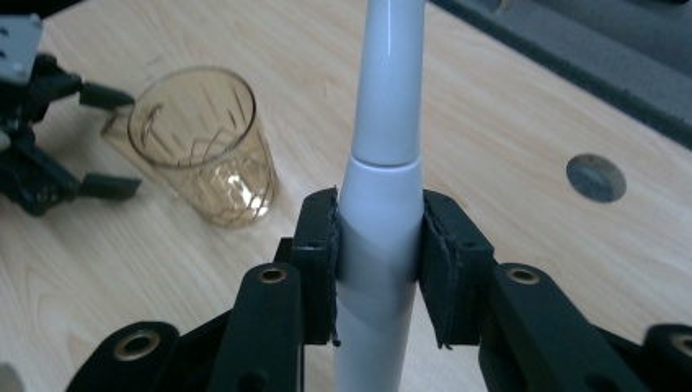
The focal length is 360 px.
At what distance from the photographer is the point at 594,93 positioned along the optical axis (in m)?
1.124

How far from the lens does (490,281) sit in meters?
0.072

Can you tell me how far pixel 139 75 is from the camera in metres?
0.363

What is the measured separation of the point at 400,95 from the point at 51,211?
1.110 ft

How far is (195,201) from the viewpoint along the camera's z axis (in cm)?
23.6

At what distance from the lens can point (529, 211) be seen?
0.957 feet

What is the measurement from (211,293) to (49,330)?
0.114 metres

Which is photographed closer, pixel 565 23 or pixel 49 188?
pixel 49 188

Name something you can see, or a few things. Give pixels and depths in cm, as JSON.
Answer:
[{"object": "white toothbrush handle", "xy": [381, 213], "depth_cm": 8.5}]

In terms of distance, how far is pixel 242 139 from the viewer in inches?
7.94

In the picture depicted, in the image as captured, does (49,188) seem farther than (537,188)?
No

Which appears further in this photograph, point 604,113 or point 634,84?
point 634,84

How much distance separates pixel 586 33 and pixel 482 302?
5.099ft

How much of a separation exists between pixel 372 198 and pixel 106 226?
0.287m

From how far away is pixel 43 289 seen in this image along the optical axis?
26.4cm

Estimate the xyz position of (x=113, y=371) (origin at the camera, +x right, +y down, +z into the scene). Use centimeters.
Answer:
(-3.4, 2.6, 5.2)

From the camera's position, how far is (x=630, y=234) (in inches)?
11.11

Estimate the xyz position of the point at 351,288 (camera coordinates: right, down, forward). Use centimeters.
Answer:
(0.2, 2.5, 9.6)
